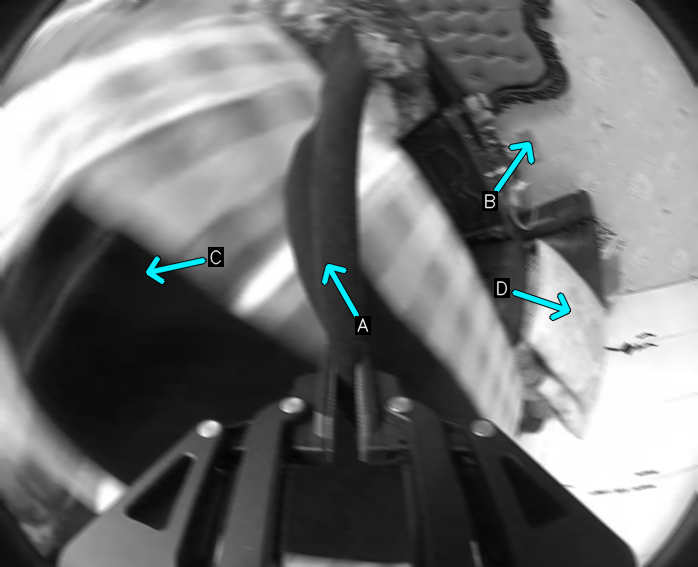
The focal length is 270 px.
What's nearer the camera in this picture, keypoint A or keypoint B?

Keypoint A.

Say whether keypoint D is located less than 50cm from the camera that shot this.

No.

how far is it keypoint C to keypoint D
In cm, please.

About 110.3cm.

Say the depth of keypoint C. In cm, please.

About 17.6cm.

